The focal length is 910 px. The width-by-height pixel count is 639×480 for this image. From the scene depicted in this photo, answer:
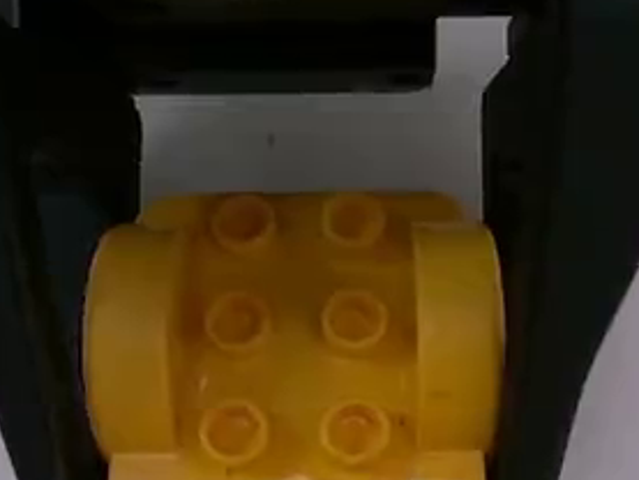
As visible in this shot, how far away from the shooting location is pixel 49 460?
112mm

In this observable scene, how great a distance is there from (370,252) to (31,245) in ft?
0.140

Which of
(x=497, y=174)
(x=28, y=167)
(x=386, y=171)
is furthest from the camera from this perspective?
(x=386, y=171)

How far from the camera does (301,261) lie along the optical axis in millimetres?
121

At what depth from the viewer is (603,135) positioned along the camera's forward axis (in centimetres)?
9.6

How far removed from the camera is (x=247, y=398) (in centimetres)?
11.5

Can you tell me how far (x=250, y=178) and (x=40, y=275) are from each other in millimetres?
69

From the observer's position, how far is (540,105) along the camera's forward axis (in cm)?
10.1

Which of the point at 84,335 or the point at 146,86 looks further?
the point at 146,86

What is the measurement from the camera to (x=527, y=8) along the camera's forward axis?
0.349 ft

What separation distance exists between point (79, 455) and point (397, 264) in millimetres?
48

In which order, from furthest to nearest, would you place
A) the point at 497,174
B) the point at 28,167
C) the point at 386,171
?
the point at 386,171 → the point at 497,174 → the point at 28,167

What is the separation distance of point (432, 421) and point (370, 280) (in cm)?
2.0

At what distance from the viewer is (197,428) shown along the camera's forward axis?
114 millimetres

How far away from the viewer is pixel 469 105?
0.590ft

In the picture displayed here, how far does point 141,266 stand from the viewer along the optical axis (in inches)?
4.57

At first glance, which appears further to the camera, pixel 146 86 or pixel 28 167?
pixel 146 86

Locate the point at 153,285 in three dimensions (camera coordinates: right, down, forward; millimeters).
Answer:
(-21, 6, 115)

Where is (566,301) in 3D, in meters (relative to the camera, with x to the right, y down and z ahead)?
(0.028, 0.007, 0.102)

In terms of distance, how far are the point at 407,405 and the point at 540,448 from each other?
0.018 m

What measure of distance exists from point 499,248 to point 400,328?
0.87 inches

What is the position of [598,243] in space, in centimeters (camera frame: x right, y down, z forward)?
(3.1, 0.0, 10.0)

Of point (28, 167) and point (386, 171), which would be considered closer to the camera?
point (28, 167)
